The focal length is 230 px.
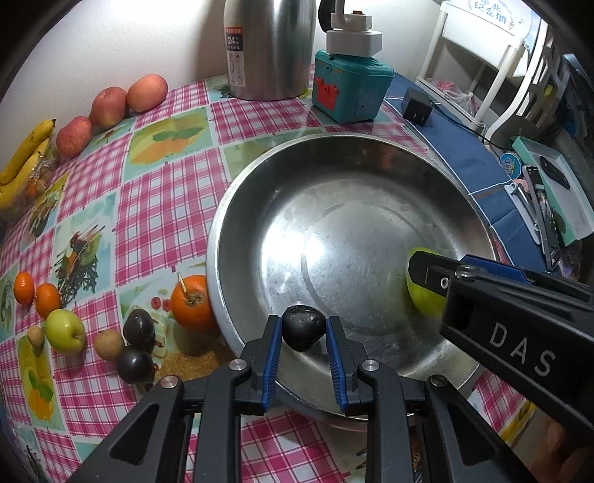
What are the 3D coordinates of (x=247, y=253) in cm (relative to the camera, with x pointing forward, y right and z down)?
(15.6, -3.7, -0.5)

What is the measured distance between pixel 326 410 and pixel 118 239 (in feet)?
0.715

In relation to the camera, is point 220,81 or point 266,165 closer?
point 266,165

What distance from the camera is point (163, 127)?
0.748 feet

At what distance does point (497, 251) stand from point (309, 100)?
11.98 inches

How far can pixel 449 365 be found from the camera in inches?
5.13

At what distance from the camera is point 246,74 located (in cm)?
22.4

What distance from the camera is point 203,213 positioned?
17.9 centimetres

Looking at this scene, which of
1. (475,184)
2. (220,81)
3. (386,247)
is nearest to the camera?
(386,247)

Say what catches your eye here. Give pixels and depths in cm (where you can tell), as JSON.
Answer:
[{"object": "steel kettle", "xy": [267, 48]}, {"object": "dark round fruit", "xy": [303, 333], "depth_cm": 12.0}, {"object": "teal box", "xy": [349, 87], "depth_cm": 19.4}, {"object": "persimmon", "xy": [191, 303], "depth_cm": 12.0}, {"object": "green apple", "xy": [65, 331]}, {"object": "large steel basin", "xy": [238, 193], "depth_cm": 15.1}]

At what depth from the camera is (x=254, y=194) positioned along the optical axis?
16.3cm

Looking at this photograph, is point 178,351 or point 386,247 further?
point 386,247

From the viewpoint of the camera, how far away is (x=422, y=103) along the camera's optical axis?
0.241 metres

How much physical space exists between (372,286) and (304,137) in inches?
5.40

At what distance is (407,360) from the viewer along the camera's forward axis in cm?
14.3

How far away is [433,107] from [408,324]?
417 millimetres

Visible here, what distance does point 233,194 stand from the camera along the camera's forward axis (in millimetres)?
149

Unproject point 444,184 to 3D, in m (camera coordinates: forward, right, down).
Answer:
(0.182, 0.140, -0.075)
